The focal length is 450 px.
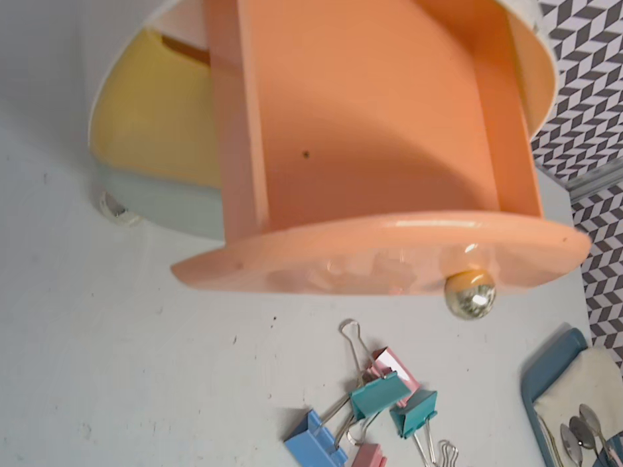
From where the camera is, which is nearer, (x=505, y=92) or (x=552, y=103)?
(x=552, y=103)

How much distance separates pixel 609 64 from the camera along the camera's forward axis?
0.60 meters

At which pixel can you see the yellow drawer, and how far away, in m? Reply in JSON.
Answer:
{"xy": [150, 119], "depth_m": 0.213}

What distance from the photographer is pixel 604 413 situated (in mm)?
604

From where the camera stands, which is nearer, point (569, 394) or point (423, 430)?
point (423, 430)

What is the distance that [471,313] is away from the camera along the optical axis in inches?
7.20

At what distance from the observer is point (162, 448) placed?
0.29 metres

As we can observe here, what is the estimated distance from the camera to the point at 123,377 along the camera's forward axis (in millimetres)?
295

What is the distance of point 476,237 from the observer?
0.454 feet

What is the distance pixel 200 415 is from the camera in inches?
12.21

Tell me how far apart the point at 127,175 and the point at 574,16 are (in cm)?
56.5

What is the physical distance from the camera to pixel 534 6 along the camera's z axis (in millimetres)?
202

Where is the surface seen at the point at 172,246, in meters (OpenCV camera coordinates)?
(-0.093, 0.012, 0.342)

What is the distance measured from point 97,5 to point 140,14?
4.1 centimetres

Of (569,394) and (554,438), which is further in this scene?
(569,394)

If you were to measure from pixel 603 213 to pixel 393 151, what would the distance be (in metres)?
0.76

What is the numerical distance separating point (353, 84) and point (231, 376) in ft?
0.69

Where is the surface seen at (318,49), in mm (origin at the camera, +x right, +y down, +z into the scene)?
(6, -77, 216)
